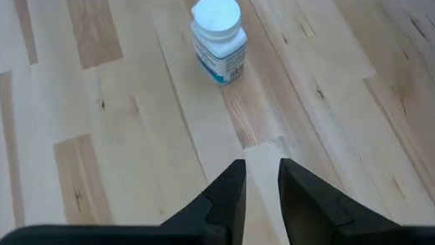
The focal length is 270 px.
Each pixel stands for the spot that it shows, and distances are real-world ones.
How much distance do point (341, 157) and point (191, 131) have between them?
0.155 m

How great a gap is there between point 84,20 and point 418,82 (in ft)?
1.288

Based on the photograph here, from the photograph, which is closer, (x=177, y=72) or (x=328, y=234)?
(x=328, y=234)

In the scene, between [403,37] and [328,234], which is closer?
[328,234]

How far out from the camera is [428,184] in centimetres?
25.3

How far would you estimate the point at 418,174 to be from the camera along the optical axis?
0.257m

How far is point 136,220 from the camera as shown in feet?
0.849

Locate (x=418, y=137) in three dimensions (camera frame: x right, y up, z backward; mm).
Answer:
(210, -15, -269)

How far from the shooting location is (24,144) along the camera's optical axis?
28.8 centimetres

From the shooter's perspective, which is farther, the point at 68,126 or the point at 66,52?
the point at 66,52

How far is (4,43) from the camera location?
1.082 ft

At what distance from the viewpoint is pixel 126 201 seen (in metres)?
0.265

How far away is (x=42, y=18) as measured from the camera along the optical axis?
34.0cm

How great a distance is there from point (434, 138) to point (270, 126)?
0.172 meters

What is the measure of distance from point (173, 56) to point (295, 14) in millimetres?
154

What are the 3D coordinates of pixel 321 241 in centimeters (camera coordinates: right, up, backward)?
(2.7, -3.1, -6.9)

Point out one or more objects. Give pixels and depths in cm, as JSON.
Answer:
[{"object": "bottle", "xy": [217, 37], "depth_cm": 23.3}]

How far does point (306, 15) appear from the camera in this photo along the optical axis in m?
0.325
